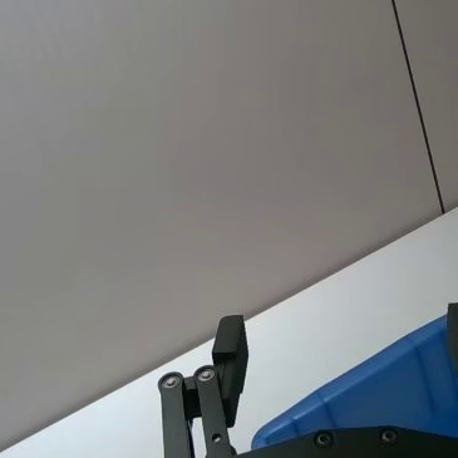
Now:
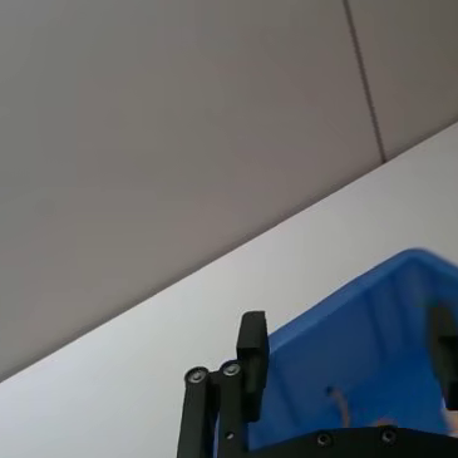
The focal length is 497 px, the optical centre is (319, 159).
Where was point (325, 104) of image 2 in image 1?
[385, 158]
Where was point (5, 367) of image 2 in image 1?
[89, 392]
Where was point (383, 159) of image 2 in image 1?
[442, 209]
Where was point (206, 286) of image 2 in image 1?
[268, 329]
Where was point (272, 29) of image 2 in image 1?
[336, 89]
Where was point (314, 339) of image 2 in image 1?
[366, 392]
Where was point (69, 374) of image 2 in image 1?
[144, 404]
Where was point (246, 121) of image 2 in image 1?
[310, 173]
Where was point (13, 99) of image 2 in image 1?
[109, 155]
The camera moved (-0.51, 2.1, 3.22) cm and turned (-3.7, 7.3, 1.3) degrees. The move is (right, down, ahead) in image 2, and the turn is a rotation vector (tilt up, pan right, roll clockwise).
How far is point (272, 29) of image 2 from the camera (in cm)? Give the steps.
Match in image 1: (336, 89)
Lens distortion: small
With the camera's turn undone = (336, 89) rotated by (3.7, -7.3, -1.3) degrees = (270, 56)
Disparity in y = 56 − 29 = 27 px
Pixels from centre = 56 − 159 = -103 px
Depth = (focal length × move down − pixels from centre × move ahead) ÷ disparity = (497 × 2.1 − (-103) × 3.22) ÷ 27 = (1043.7 − (-331.66)) ÷ 27 = 1375.36 ÷ 27 = 50.9 cm
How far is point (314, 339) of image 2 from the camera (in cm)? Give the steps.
Match in image 1: (366, 392)
Lens distortion: small
With the camera's turn undone = (366, 392) rotated by (3.7, -7.3, -1.3) degrees = (307, 353)
Disparity in y = 353 − 339 = 14 px
Pixels from centre = 353 − 159 = 194 px
Depth = (focal length × move down − pixels from centre × move ahead) ÷ disparity = (497 × 2.1 − 194 × 3.22) ÷ 14 = (1043.7 − 624.68) ÷ 14 = 419.02 ÷ 14 = 29.9 cm
